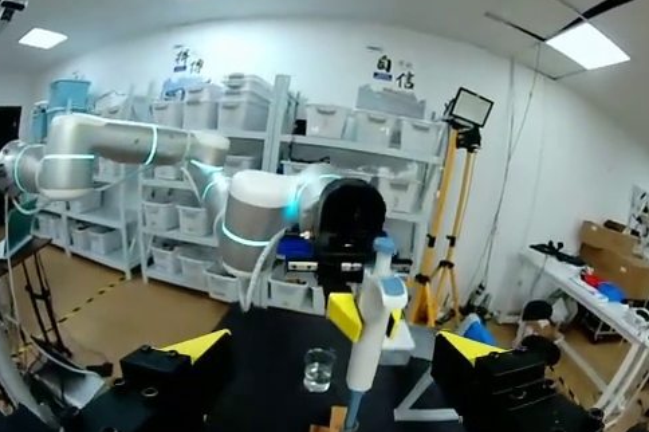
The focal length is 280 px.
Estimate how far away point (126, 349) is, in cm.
135.1
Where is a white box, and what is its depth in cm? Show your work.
Location: (325, 120)
Endpoints: (307, 119), (345, 122)
Apparent span = sqrt((345 - 307)^2 + (122 - 119)^2) = 38 px
Physical span ≈ 25.1 cm
Depth = focal length * physical span / apparent span = 280 * 25.1 / 38 = 184.9 cm
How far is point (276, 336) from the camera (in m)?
0.74
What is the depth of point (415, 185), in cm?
178.9
